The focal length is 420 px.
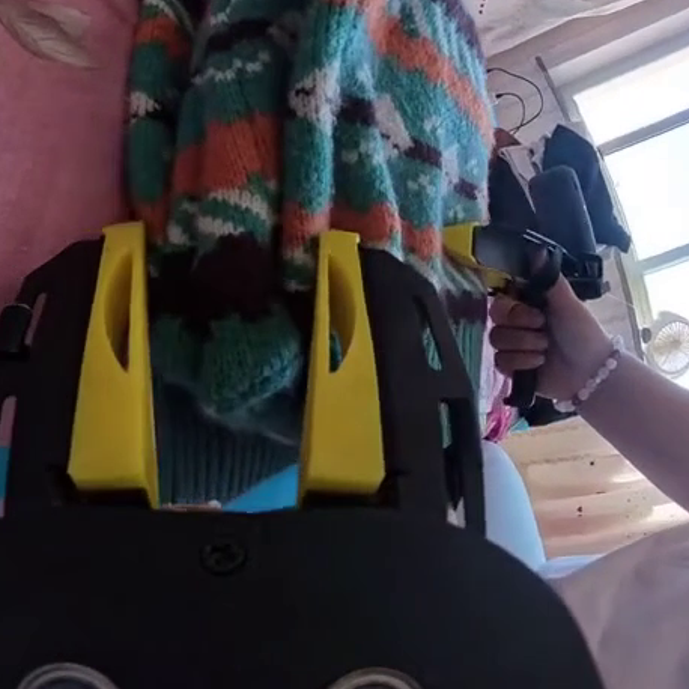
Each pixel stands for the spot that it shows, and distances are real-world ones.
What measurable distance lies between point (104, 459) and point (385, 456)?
0.047m

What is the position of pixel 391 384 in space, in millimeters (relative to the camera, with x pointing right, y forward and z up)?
(9, 86, -8)

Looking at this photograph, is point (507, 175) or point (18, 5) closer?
point (18, 5)

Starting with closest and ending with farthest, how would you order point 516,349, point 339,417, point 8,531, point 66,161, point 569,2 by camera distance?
point 8,531 → point 339,417 → point 66,161 → point 516,349 → point 569,2

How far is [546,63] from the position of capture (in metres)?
1.905

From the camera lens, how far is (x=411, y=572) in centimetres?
5.8

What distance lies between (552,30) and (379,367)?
2652 millimetres

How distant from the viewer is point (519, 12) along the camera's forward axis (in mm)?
1714

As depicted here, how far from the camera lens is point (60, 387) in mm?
68

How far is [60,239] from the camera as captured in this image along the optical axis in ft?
0.439

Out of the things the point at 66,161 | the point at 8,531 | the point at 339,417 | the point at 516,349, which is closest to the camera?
the point at 8,531

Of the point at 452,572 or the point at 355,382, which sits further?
the point at 355,382

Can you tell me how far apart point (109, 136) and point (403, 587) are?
0.616ft

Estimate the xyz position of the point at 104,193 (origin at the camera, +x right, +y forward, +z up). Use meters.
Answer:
(-0.099, 0.149, 0.060)

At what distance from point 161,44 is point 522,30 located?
2460 millimetres

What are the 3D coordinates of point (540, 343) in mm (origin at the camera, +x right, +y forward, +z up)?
(154, 326, -6)

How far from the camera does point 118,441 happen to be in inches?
2.59

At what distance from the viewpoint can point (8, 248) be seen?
0.381ft

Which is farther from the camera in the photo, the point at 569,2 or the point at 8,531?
the point at 569,2

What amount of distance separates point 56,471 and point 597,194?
1.037 m

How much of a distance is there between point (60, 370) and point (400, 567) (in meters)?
0.067

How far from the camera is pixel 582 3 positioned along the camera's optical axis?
5.073 ft

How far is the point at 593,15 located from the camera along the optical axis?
1.642 meters
